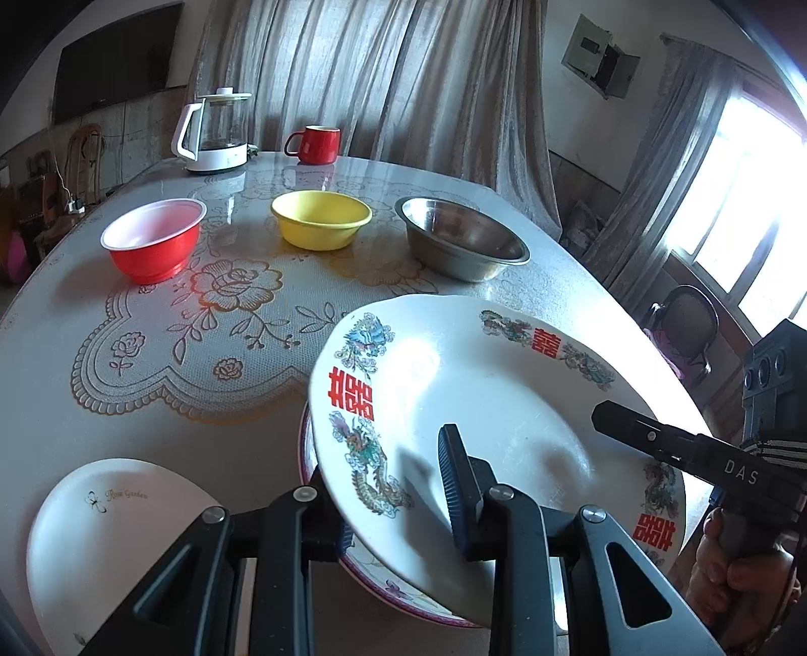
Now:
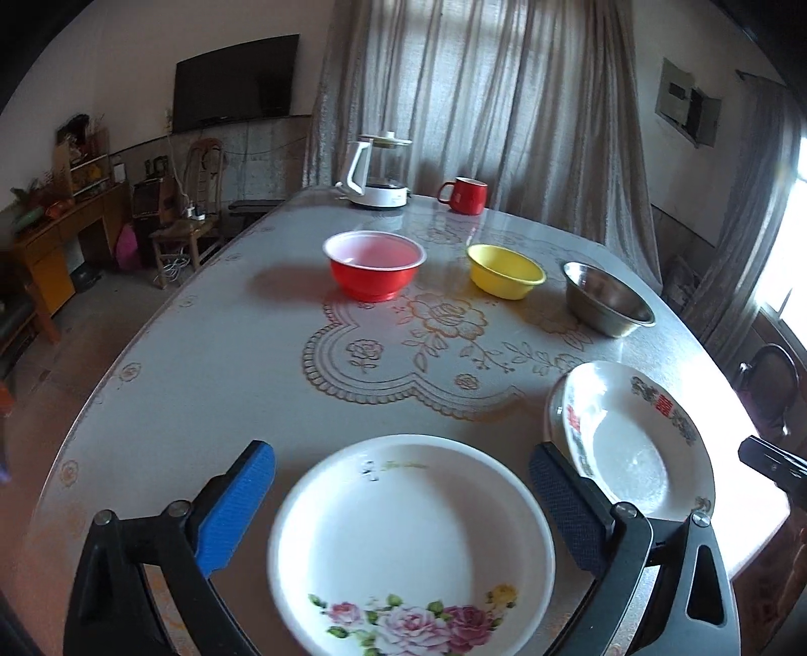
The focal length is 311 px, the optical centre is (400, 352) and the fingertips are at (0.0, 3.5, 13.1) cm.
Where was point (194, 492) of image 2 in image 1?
out of view
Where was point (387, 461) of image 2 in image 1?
[107, 490]
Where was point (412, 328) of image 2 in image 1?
[185, 307]
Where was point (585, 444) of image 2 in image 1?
[380, 430]
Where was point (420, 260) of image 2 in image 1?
[196, 220]
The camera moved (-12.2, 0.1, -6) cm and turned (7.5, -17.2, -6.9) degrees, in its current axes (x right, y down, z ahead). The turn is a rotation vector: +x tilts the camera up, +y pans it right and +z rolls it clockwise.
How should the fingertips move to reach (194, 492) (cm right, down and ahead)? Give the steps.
In image 1: out of view, so can't triangulate
Depth ≈ 15.9 cm
Right of the camera ≈ -13.9 cm
Down from the camera ≈ 9.5 cm
Offset = (right, down, depth) − fingertips = (-13.9, 9.5, 15.9) − (0.0, 3.5, 13.1) = (-13.9, 6.0, 2.8) cm
If I closed now, would that point be between the fingertips? no
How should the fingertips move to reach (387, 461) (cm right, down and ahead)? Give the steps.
In image 1: (107, 490)
Lens distortion: too large to triangulate
Depth ≈ 18.8 cm
Right of the camera ≈ -0.8 cm
Down from the camera ≈ 6.9 cm
Offset = (right, down, depth) − fingertips = (-0.8, 6.9, 18.8) − (0.0, 3.5, 13.1) = (-0.8, 3.4, 5.7) cm
If I closed now, would that point be between the fingertips? no
